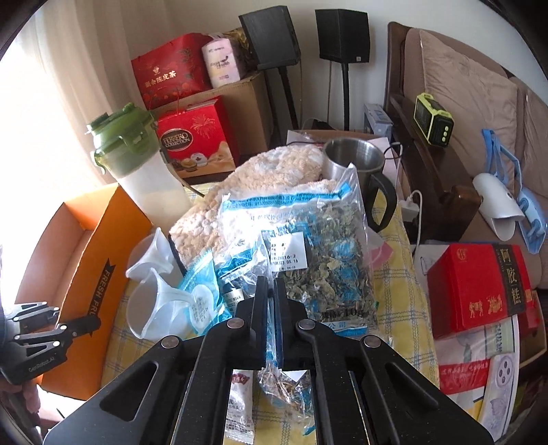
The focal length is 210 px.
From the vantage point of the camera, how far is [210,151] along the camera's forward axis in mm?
600

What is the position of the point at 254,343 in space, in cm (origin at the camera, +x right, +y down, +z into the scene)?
(-0.5, 4.5, 7.2)

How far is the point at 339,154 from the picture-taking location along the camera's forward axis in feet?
0.735

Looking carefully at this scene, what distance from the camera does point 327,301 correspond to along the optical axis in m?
0.132

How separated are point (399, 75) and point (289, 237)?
919 millimetres

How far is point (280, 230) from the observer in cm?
14.4

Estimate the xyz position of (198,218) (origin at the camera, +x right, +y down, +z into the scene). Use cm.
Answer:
(-7.8, -1.0, 22.7)

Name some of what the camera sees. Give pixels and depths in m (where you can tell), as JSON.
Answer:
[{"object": "table", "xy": [404, 273], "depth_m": 0.182}, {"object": "steel mug", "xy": [356, 164]}]

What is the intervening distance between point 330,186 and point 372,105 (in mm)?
846

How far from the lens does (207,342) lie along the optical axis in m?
0.065

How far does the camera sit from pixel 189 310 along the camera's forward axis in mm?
155

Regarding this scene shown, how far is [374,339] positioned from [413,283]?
0.528ft

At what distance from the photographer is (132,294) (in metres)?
0.174

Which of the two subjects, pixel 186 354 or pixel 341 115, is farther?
pixel 341 115

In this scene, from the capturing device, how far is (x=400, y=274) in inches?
7.19

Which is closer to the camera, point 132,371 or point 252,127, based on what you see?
point 132,371

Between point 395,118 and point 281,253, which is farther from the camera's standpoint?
point 395,118

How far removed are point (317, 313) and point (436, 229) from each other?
347mm
